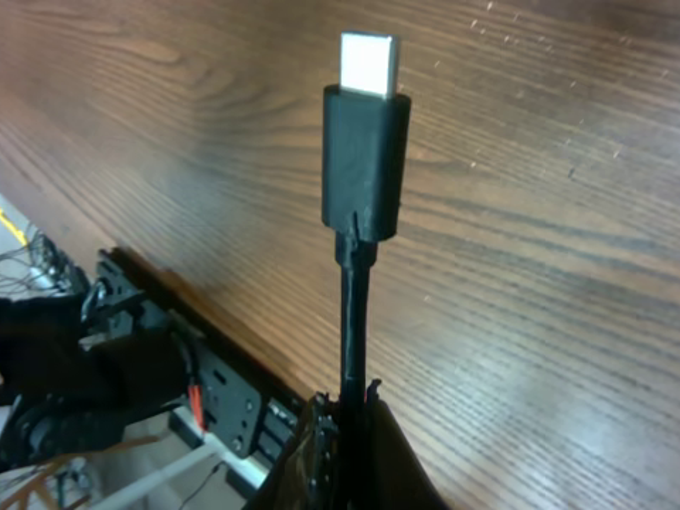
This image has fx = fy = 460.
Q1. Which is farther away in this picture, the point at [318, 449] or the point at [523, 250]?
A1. the point at [523, 250]

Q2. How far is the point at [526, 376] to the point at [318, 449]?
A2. 21.1 centimeters

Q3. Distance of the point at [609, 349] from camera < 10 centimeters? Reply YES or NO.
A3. NO

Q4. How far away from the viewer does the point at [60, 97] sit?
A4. 51.3 centimeters

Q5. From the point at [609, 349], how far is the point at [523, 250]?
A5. 6.4 centimeters

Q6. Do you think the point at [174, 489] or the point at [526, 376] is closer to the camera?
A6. the point at [526, 376]

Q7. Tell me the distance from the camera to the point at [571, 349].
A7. 23.2 centimeters

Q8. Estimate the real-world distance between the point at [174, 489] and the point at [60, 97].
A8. 185.7 centimeters

